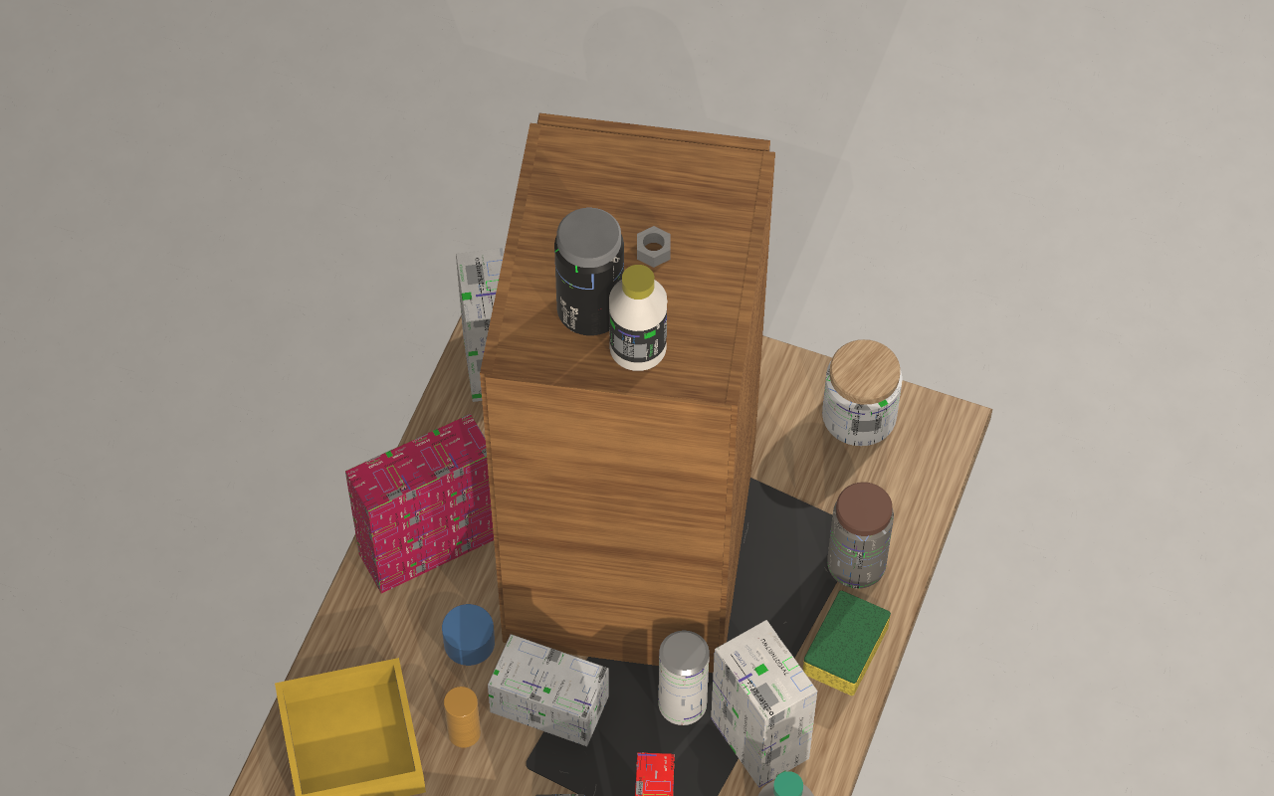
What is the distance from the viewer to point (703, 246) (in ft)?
9.657

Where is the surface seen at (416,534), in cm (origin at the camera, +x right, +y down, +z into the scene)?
(-24.2, 15.0, 332.9)

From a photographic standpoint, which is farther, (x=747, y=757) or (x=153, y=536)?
(x=153, y=536)

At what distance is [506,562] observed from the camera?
3191 mm

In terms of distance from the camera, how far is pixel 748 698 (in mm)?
3143

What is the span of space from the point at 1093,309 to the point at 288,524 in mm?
1236

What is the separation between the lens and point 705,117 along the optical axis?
471.8cm

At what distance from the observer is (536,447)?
2.969 m

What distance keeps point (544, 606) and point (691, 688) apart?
0.181 metres

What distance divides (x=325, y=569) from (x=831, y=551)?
115.7 centimetres

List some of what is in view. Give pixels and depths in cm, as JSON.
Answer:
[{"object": "cylinder", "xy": [468, 634], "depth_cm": 333.0}, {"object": "nut", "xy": [653, 238], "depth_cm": 293.9}]

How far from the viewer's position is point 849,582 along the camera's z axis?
11.104 ft

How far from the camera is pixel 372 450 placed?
4.415 meters

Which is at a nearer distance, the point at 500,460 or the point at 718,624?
the point at 500,460

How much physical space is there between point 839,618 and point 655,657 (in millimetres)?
207

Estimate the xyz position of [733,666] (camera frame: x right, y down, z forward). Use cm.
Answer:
(10.0, 27.9, 315.9)

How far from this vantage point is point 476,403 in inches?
138.80

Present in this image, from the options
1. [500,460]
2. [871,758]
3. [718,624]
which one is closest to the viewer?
[500,460]
